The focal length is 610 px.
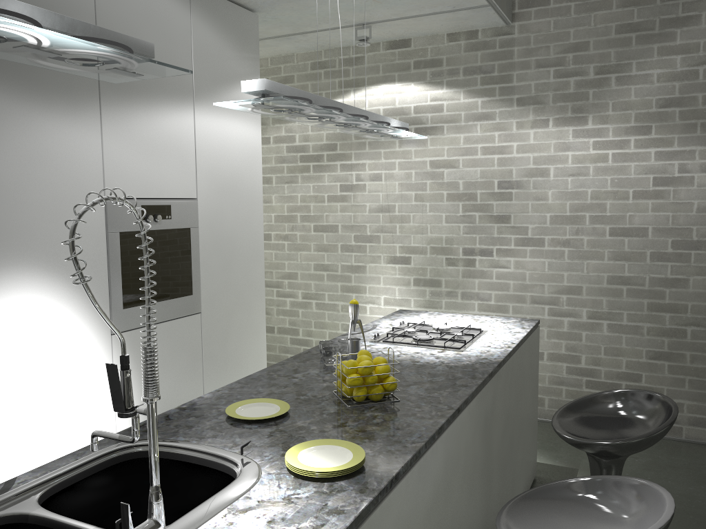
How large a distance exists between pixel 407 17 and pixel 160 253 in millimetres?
2418

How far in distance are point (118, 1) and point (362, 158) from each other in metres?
2.46

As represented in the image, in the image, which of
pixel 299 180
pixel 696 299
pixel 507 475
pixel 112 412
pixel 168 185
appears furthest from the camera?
pixel 299 180

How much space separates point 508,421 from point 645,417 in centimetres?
68

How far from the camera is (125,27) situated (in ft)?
10.4

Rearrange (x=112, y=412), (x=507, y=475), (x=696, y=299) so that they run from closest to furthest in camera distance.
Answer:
(x=507, y=475) → (x=112, y=412) → (x=696, y=299)

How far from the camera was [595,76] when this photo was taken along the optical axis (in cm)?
433

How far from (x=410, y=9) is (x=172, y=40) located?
166 centimetres

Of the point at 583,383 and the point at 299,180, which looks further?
the point at 299,180

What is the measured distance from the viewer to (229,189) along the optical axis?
3.98 meters

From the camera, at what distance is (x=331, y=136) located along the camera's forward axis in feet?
17.3

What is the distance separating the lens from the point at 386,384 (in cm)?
218

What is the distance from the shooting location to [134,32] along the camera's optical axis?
3.22m

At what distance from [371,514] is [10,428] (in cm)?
195

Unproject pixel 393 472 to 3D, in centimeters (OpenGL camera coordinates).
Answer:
(11, -55, -161)

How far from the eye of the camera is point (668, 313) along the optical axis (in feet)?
14.0

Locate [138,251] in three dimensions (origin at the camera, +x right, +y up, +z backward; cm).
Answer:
(-115, 7, -328)

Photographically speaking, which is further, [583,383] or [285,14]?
[583,383]

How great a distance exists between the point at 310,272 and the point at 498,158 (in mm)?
1920

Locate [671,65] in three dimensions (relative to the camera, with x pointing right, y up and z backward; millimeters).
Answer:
(2141, 1343, -4114)

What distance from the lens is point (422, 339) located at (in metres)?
3.02

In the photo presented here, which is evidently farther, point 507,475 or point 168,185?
point 168,185

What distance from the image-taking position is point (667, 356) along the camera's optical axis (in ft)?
14.1
